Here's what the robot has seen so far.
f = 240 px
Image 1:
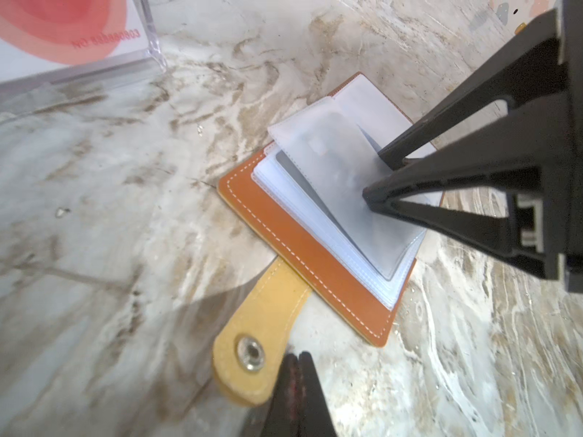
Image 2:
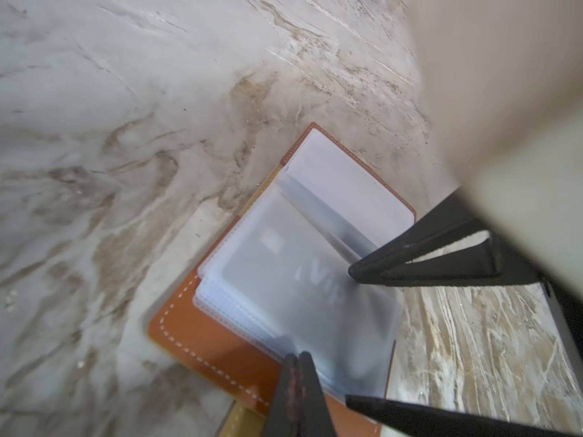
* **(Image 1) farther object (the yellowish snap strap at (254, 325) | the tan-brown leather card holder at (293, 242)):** The tan-brown leather card holder.
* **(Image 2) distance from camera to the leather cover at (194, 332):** 9.0 cm.
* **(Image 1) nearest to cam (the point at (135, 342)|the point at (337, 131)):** The point at (135, 342).
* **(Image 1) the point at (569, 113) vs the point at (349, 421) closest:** The point at (569, 113).
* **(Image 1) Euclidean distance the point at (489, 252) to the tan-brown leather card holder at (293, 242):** 8.6 cm.
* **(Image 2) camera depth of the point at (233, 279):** 10.2 cm.
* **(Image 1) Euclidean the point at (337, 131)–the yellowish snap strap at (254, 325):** 11.2 cm.
